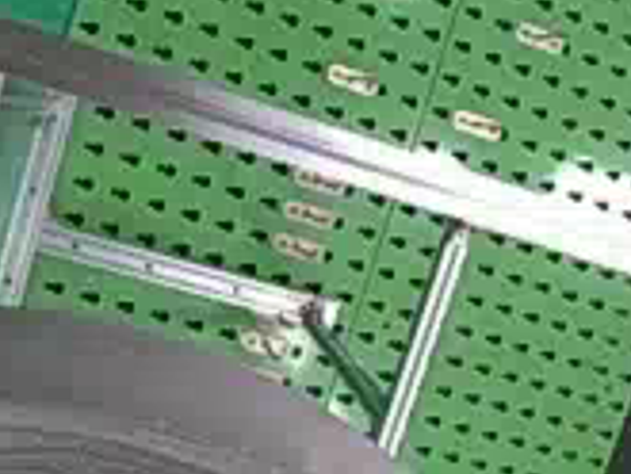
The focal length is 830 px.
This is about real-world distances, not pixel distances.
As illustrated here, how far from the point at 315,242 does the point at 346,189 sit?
0.089 m

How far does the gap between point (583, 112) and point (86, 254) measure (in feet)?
2.483

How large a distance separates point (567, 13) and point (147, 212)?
679mm

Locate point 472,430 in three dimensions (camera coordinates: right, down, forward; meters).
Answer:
(0.248, 0.305, 1.287)

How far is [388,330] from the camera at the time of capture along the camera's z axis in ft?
4.063

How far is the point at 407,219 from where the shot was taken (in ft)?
4.001

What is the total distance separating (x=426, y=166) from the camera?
34.6 centimetres

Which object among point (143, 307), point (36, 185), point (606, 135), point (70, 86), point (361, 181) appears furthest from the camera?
point (606, 135)

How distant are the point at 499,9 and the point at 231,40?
39.1 centimetres

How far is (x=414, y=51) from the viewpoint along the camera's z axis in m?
1.188

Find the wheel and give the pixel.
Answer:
(40, 361)

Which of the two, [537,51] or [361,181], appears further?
[537,51]

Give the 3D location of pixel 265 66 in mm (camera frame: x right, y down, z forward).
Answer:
(-68, -234, 1152)

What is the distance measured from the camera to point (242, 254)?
1.181m

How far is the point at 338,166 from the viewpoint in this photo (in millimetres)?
337

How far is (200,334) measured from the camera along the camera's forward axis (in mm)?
1185

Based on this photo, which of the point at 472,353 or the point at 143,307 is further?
the point at 472,353

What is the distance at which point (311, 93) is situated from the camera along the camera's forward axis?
1169 mm
